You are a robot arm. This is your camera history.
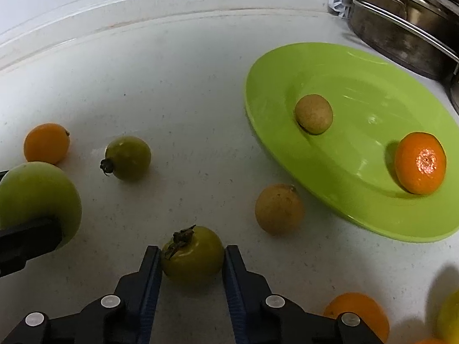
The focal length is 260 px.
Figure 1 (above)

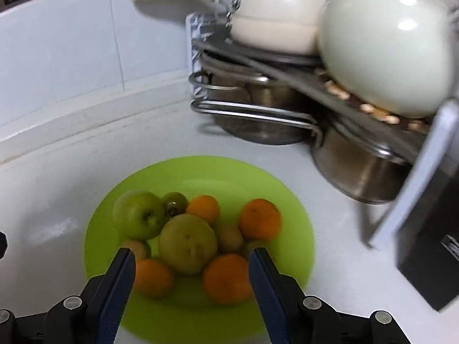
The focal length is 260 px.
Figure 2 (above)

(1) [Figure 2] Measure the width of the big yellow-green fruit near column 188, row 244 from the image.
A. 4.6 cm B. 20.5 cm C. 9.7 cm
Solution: A
